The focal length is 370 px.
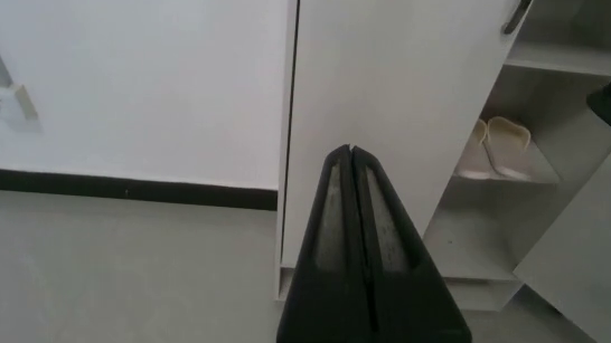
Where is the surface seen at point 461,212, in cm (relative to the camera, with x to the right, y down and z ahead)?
(40.7, 10.8, 93.7)

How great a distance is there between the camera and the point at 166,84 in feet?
2.738

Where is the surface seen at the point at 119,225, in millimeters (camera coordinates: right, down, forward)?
(-502, 145, 1008)

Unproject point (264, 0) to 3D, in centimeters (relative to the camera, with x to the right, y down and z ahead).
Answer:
(-7.9, -33.1, 71.3)

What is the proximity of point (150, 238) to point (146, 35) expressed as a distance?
0.515 meters

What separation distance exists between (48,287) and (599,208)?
1.167 meters

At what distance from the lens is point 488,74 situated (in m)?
0.468

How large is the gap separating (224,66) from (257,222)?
0.448 m

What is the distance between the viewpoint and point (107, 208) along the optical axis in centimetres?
104.5

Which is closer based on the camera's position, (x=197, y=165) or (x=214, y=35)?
(x=214, y=35)

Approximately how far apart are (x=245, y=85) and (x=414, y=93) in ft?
1.483

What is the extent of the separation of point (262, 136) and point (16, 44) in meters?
0.545

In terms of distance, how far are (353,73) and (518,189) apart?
0.608m

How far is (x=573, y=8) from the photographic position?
702mm

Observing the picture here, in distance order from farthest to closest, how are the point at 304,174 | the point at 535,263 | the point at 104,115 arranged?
the point at 104,115
the point at 535,263
the point at 304,174

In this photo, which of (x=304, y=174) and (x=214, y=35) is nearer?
(x=304, y=174)

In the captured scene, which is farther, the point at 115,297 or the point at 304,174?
the point at 115,297

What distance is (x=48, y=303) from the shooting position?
2.780 ft

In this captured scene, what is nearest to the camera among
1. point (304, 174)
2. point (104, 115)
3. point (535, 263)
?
point (304, 174)

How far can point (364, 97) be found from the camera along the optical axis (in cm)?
48.8

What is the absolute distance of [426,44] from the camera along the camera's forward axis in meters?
0.441

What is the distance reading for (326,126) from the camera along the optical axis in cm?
51.7

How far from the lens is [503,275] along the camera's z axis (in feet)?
2.661
